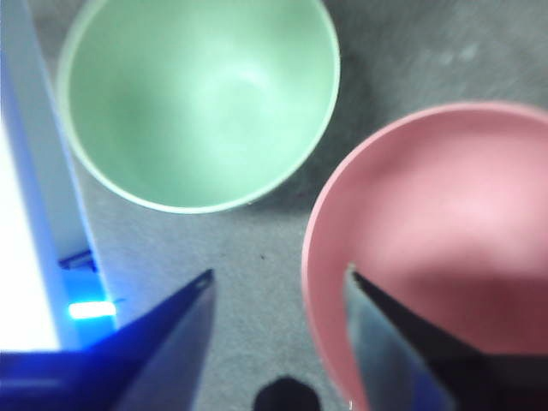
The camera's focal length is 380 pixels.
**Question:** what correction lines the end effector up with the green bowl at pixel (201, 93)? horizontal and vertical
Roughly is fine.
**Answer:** 2 inches left, then 2 inches up

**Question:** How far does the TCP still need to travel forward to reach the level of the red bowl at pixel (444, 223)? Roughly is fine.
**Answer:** 4 inches

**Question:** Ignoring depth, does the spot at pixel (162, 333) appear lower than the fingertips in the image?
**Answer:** yes

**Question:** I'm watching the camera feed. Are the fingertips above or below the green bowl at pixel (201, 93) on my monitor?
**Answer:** below

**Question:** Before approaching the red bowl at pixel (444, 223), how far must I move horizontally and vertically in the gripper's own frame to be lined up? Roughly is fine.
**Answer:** 4 inches right, then 1 inch down

